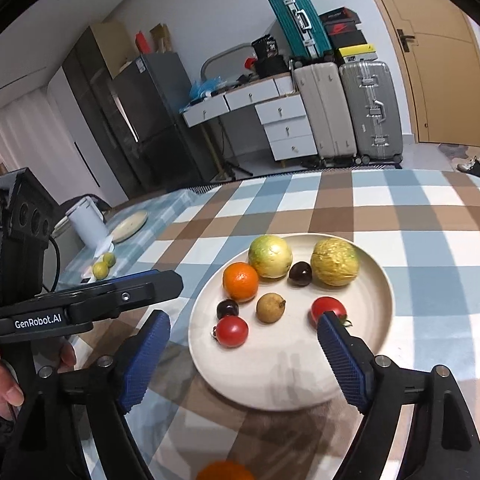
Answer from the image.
Give your best guess for how wide the orange at x=240, y=278 is. Tell me briefly. -> Around 37 millimeters across.
Judging by the image, how wide do you think the red tomato at x=231, y=330 is? Tell me briefly. -> Close to 30 millimeters.
For this image, determine the depth of the orange at x=240, y=278. Answer in a sentence. -> That's 234 millimeters.
